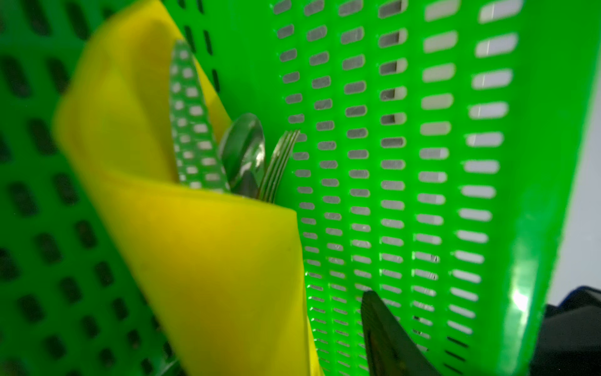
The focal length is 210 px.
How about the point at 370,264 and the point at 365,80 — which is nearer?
the point at 365,80

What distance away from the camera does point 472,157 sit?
2.60 inches

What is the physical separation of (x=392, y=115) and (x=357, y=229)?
0.045m

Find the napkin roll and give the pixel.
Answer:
(211,260)

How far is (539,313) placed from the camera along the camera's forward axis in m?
0.072

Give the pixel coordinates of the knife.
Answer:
[192, 130]

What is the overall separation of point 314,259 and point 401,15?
96mm

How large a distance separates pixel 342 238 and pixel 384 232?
19 mm

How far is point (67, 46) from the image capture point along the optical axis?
0.174ft

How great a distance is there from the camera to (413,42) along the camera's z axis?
2.54 inches

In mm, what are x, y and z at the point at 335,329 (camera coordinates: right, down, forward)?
(17, 73, 114)

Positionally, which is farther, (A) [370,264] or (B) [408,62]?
(A) [370,264]

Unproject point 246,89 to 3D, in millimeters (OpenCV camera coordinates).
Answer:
(-25, -39, 92)

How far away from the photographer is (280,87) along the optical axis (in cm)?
8.8

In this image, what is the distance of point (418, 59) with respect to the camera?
0.214ft

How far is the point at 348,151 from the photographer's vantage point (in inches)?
3.27

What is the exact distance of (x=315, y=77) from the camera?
0.080 m

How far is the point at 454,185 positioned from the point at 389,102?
0.110 feet

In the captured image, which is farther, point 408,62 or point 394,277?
point 394,277
